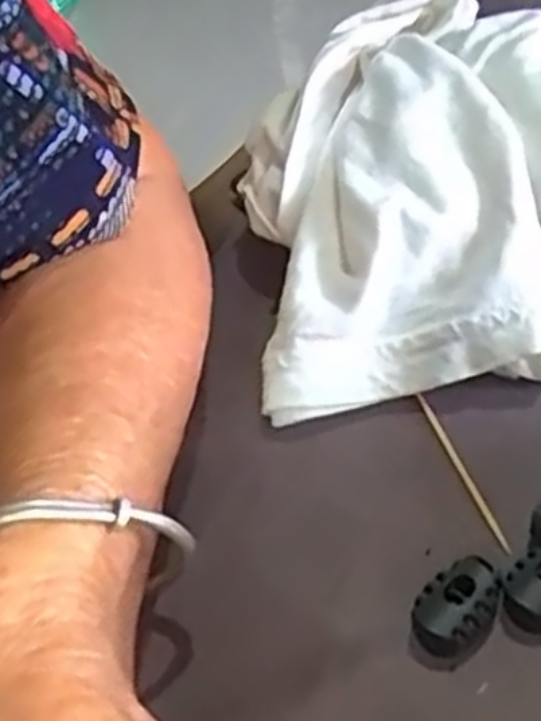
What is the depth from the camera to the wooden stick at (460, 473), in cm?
26.3
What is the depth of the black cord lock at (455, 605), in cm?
22.5
